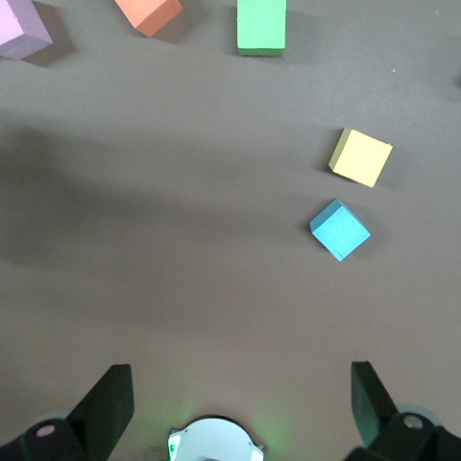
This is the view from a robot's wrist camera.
Please tell me if, in the camera image, the end effector must shift up or down to be aimed at the green block. Tell me briefly.
=> Up from the camera's view.
how far ahead of the gripper tips is the green block along its axis
No need to be exact. Tell me briefly.
=> Around 32 centimeters to go.
